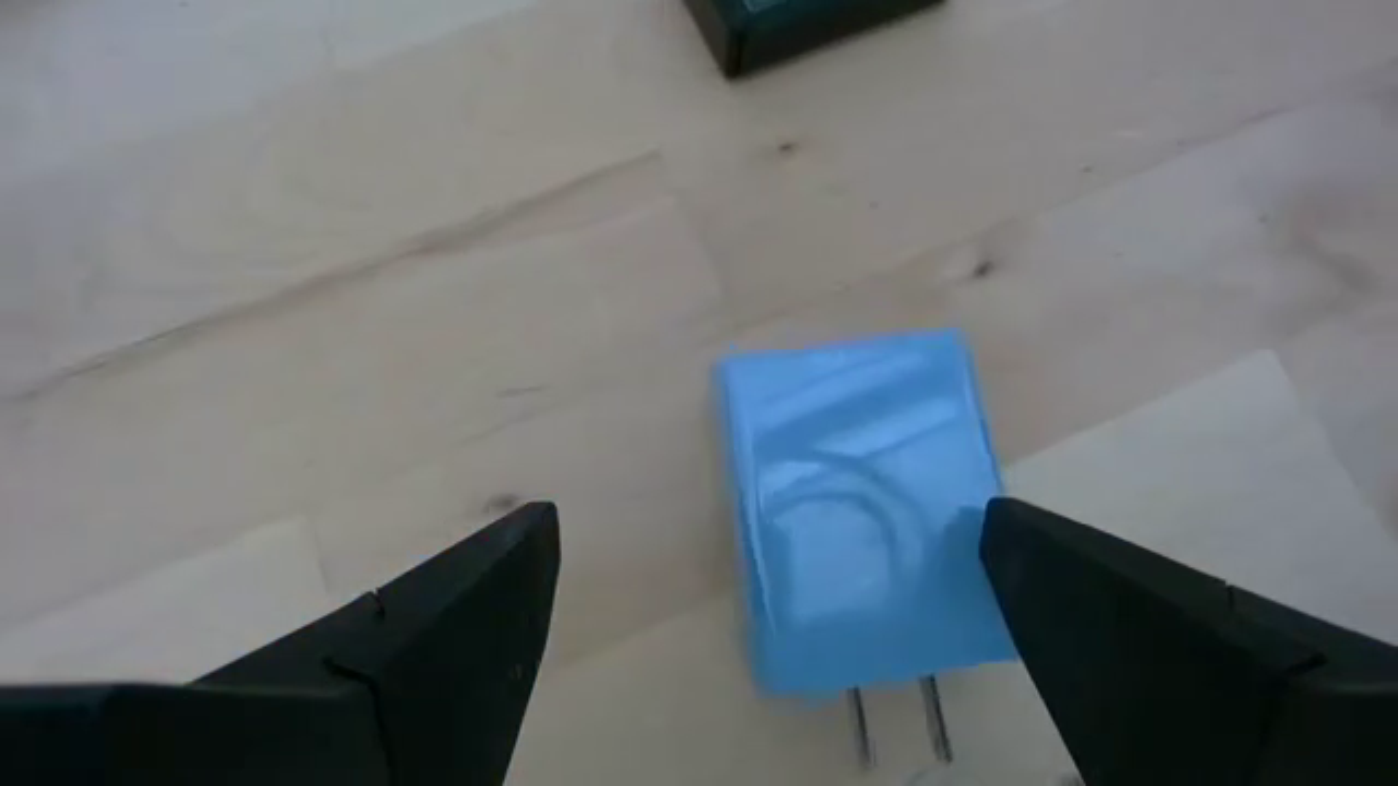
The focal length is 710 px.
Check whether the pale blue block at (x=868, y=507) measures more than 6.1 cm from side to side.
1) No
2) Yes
1
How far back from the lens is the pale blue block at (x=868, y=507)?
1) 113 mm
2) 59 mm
1
